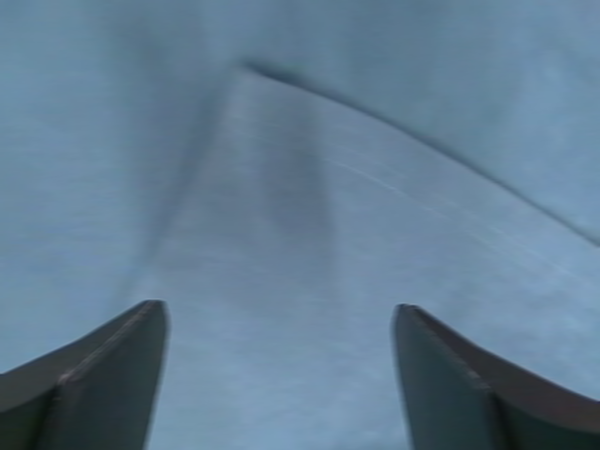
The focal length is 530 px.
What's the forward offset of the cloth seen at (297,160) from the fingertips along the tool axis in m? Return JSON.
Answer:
{"result_m": 0.076}
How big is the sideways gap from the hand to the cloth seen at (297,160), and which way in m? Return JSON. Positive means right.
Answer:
{"right_m": 0.007}
